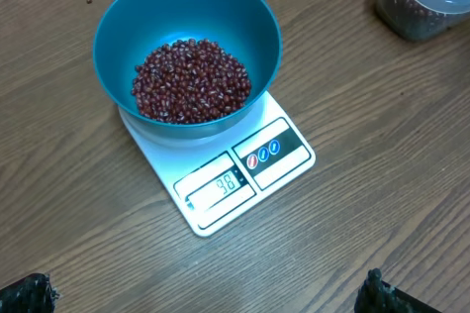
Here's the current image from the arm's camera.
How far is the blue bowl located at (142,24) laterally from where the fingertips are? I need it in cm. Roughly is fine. Left 7cm.
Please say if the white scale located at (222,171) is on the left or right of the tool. Right.
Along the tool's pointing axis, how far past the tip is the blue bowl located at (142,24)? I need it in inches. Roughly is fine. 11in.
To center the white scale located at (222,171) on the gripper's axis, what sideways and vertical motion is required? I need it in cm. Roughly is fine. Right 1cm; down 7cm.
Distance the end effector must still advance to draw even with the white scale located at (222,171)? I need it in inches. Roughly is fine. 9in.
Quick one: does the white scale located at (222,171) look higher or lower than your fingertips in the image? Higher.
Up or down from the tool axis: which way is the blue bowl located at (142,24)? Up.
